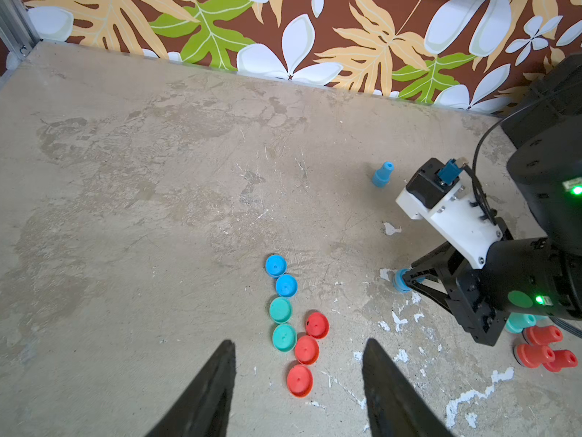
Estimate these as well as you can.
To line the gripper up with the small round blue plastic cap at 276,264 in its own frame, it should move 3.1 cm to the left and 10.1 cm down.
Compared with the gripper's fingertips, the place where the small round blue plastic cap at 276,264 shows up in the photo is higher.
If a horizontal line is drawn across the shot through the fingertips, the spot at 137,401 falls below it.
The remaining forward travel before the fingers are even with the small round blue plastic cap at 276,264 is 18.2 cm.
